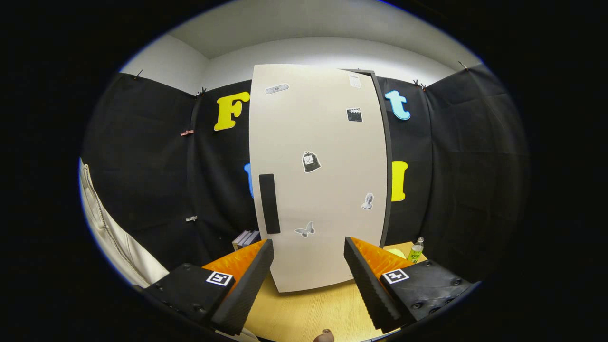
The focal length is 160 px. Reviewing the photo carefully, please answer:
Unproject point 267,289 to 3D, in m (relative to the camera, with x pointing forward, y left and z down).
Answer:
(0.466, 0.171, 0.537)

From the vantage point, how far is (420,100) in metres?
0.716

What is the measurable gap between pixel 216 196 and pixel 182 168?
31.4 centimetres

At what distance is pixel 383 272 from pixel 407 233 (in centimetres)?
104.5

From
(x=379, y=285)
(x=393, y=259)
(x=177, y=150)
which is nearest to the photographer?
(x=379, y=285)

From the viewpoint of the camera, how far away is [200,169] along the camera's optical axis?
31.53 inches

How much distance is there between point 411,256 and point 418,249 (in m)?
0.054

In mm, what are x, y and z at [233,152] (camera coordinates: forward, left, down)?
(798, 421, -162)

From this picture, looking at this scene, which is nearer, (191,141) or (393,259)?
(393,259)

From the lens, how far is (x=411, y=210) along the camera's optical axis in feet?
2.665

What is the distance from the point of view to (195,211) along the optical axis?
0.781 meters

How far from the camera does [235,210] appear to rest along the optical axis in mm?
819

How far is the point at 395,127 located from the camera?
761mm

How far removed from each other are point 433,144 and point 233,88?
4.420 feet

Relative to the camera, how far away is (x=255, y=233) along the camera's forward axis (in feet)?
2.019

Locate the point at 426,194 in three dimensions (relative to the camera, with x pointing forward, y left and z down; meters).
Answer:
(0.791, -0.770, 0.132)

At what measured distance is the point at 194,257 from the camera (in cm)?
69.1

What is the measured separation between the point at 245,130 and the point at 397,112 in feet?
2.947

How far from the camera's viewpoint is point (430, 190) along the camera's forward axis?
787mm

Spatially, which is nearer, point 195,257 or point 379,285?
point 379,285

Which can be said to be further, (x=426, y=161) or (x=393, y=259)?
(x=426, y=161)

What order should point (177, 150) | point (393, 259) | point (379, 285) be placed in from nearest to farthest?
point (379, 285)
point (393, 259)
point (177, 150)
